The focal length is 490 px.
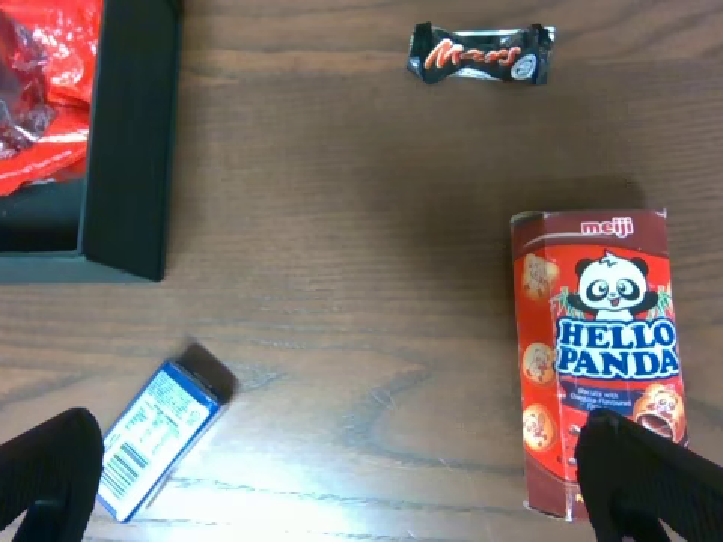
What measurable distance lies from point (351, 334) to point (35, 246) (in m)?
0.201

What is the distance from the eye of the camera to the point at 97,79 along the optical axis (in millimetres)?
213

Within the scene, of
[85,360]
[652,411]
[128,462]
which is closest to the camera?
[652,411]

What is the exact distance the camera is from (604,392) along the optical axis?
0.226 m

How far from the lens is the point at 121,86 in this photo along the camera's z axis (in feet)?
0.763

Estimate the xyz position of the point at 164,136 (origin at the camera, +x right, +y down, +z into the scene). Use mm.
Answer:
(-118, -81, 287)

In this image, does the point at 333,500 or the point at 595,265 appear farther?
the point at 333,500

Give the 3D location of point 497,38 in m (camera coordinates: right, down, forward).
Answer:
(0.078, -0.133, 0.281)

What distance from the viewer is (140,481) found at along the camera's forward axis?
0.244 m

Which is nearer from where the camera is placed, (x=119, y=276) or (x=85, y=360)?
(x=119, y=276)

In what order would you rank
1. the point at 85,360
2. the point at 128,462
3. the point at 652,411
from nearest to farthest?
the point at 652,411 → the point at 128,462 → the point at 85,360

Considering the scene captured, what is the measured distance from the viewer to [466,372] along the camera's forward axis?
0.271 metres

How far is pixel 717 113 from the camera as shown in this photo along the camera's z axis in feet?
0.958

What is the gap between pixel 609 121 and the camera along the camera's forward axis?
29.3 cm

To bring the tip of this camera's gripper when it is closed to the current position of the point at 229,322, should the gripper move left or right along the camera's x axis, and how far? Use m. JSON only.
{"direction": "left", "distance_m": 0.071}

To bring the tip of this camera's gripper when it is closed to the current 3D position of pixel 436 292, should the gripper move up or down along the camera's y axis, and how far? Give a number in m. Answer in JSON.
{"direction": "up", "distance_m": 0.022}

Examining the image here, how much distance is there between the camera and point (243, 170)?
11.58 inches

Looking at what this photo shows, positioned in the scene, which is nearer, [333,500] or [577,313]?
[577,313]

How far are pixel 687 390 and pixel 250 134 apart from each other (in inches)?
11.20

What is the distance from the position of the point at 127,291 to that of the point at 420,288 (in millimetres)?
173

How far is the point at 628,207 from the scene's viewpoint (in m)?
0.284

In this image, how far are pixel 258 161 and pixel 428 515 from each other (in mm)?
222

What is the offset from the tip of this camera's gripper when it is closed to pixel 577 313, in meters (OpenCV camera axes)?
(0.105, -0.014, 0.138)

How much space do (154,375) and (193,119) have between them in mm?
158

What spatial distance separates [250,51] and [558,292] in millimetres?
234

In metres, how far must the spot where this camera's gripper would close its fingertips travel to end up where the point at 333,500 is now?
0.189

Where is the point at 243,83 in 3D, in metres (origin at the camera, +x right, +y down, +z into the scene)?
(-0.075, -0.118, 0.304)
